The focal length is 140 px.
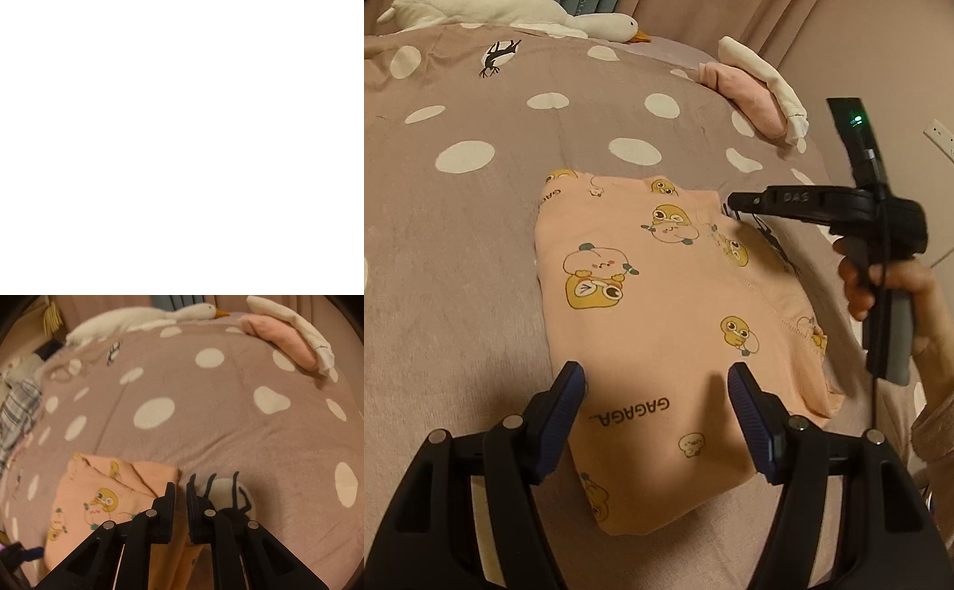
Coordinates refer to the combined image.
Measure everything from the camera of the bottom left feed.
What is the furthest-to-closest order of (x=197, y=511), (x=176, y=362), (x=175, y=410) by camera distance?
(x=176, y=362), (x=175, y=410), (x=197, y=511)

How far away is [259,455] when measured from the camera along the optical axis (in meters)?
0.141

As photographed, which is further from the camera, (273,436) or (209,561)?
(273,436)

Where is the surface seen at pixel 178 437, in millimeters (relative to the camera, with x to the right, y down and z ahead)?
(-4, -18, 176)

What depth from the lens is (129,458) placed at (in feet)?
0.565

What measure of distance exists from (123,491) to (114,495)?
10 millimetres

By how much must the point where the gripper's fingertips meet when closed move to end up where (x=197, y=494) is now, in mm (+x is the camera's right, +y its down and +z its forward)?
(14, 6, 3)

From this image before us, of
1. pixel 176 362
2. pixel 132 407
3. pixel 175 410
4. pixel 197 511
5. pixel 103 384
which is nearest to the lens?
pixel 197 511

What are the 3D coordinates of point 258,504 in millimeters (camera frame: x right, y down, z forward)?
(74, 52, 114)

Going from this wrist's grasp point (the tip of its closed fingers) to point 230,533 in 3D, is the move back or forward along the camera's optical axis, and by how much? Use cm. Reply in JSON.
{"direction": "back", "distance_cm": 6.9}

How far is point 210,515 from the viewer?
0.251 feet

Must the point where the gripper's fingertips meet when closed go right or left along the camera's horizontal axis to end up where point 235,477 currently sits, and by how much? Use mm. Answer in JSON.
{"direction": "right", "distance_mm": 53}

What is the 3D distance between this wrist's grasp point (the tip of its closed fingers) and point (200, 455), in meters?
0.045

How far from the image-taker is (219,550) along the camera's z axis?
2.00 inches

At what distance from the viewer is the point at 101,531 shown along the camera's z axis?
0.197 feet

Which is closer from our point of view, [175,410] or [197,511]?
[197,511]

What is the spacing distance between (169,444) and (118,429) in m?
0.099

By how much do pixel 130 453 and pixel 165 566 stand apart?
0.458 feet

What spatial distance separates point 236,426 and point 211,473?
0.074 m

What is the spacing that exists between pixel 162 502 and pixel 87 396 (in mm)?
397

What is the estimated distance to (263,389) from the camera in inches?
7.80

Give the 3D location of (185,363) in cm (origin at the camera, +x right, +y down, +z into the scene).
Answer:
(0.9, -20.1, 27.9)

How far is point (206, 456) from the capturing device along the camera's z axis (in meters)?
0.153

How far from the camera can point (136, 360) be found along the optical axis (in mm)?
323

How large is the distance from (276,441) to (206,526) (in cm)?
13.8

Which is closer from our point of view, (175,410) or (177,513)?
(177,513)

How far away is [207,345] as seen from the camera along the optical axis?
0.898 ft
